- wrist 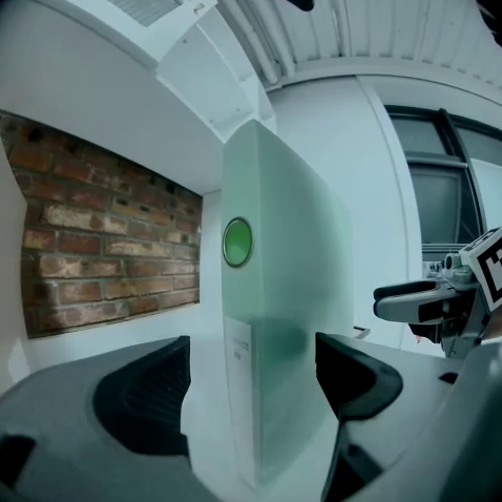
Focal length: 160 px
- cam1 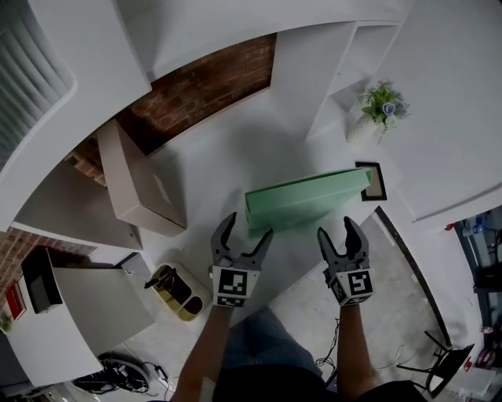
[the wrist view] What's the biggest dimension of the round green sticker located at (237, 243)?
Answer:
About 2.5 cm.
